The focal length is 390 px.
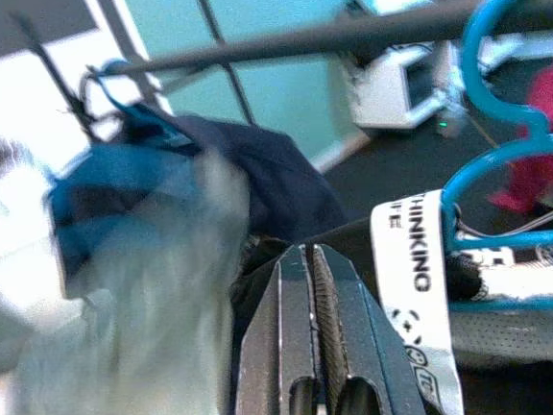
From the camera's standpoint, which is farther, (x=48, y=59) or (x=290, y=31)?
(x=48, y=59)

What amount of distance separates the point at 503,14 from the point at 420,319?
111 millimetres

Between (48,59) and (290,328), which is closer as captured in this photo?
(290,328)

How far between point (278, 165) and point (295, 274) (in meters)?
0.384

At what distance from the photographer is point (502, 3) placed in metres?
0.132

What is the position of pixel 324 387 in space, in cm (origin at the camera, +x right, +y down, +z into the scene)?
(0.9, 3.3, 7.1)

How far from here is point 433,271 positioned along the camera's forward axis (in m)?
0.136

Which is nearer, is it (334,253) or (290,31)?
(334,253)

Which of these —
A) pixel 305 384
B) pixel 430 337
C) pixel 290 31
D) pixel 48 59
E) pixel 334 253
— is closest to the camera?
pixel 305 384

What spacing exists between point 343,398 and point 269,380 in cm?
1.3

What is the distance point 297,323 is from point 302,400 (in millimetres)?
14

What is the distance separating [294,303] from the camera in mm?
79

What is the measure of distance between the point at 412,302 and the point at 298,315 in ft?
0.255

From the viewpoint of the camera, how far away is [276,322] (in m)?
0.075

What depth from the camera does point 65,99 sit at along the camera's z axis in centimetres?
60.7

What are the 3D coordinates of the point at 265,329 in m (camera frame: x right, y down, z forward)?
(-0.002, 0.024, 0.075)

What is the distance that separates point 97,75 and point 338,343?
509 millimetres

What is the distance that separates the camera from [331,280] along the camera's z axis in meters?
0.085

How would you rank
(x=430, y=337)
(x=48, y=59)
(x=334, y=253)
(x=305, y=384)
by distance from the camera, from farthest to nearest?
(x=48, y=59) > (x=430, y=337) > (x=334, y=253) > (x=305, y=384)

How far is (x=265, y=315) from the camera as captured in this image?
0.078 metres

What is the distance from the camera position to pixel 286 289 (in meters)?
0.083

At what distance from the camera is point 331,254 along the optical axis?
9.6 cm

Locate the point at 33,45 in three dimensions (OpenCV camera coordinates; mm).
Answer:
(-362, -241, 573)
